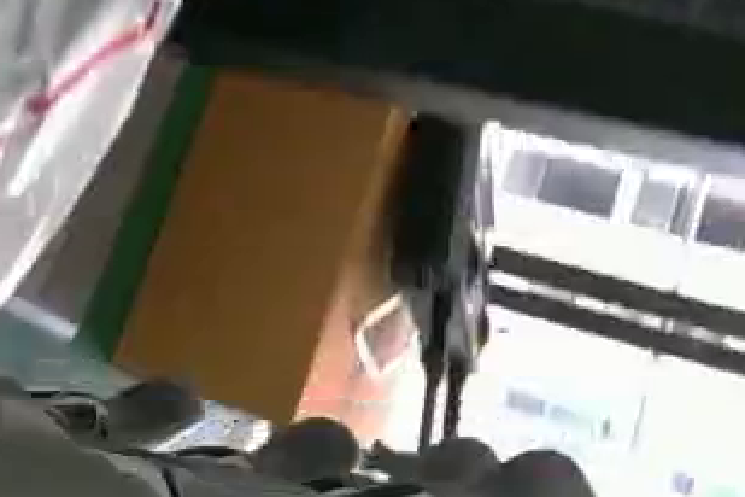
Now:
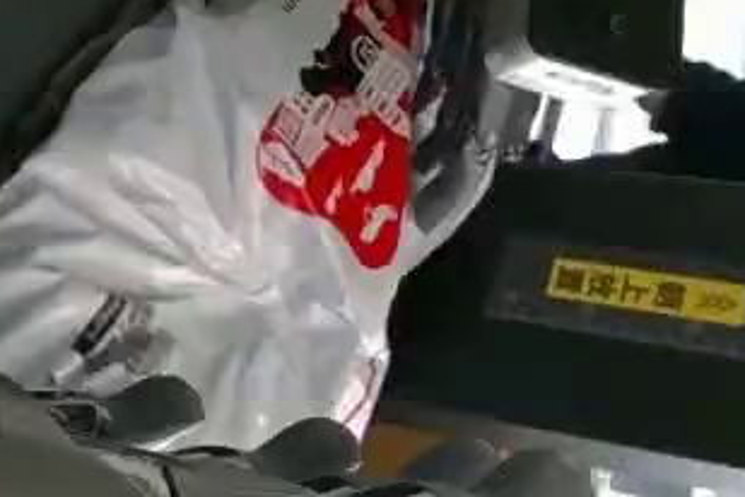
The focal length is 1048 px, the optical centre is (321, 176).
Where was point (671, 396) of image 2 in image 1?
[554, 52]
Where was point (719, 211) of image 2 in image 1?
out of view
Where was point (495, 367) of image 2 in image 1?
[376, 19]
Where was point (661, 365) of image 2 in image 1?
[549, 20]
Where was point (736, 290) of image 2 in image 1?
out of view
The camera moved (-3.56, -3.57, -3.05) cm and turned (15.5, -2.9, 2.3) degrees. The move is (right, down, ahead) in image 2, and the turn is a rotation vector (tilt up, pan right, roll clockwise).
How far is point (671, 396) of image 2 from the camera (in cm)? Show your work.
Match in image 1: (554, 52)
Lens distortion: small
With the camera's turn undone = (554, 52) rotated by (-15.5, 2.9, -2.3) degrees = (612, 327)
Parallax in y = 327 − 396 = -69 px
Pixels from centre = 327 − 176 = 151 px
Depth = (focal length × move down − pixels from centre × move ahead) / parallax = (1048 × (-3.57) − 151 × (-3.05)) / (-69) = (-3741.36 − (-460.55)) / (-69) = -3280.81 / (-69) = 47.5 cm
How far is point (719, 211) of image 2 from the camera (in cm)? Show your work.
Match in image 1: out of view, so can't triangulate
Estimated depth ≈ 51.2 cm
